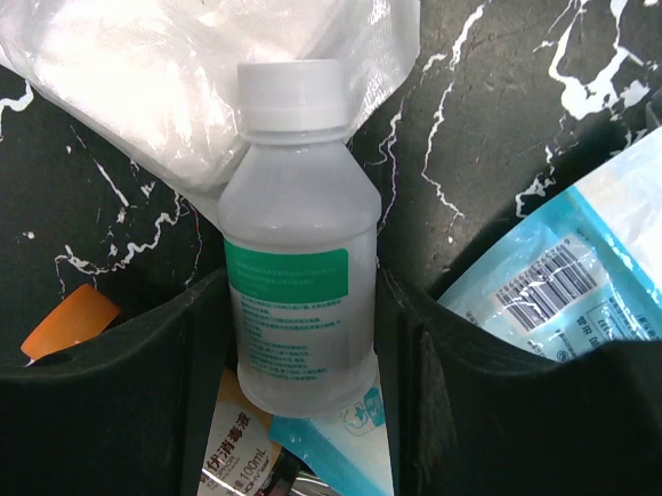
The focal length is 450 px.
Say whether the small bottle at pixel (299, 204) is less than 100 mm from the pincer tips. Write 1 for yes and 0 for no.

1

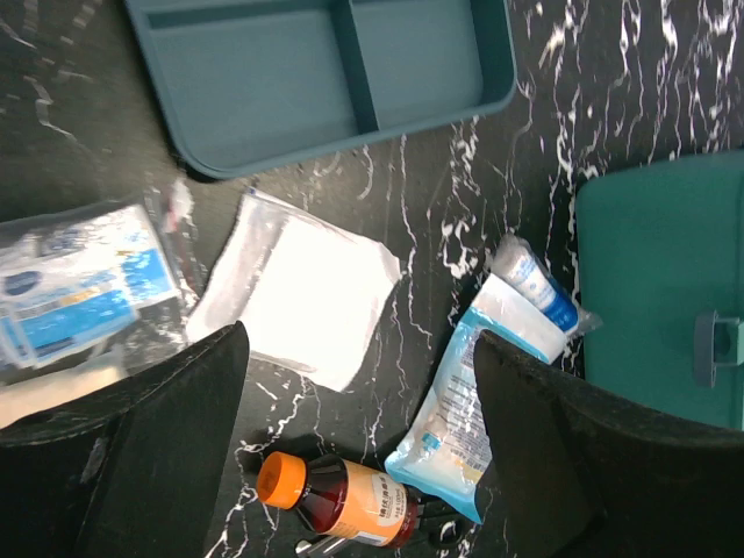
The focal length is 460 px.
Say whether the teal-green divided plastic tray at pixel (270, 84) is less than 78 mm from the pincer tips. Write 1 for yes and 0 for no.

0

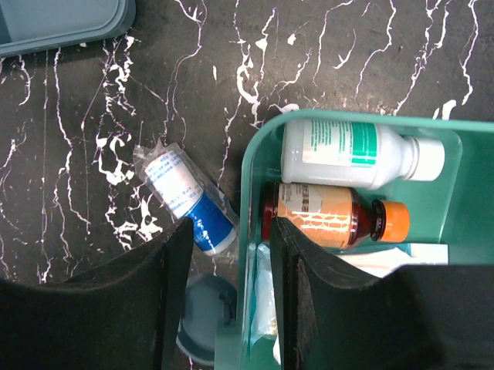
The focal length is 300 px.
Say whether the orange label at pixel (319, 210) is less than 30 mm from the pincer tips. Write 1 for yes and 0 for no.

0

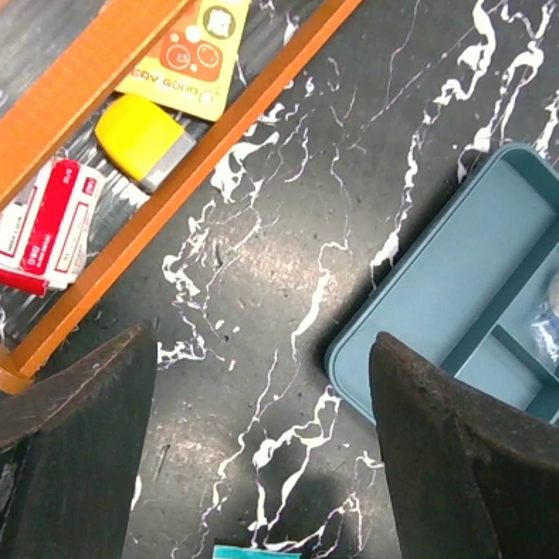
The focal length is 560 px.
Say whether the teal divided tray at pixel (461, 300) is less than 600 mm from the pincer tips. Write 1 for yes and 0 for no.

1

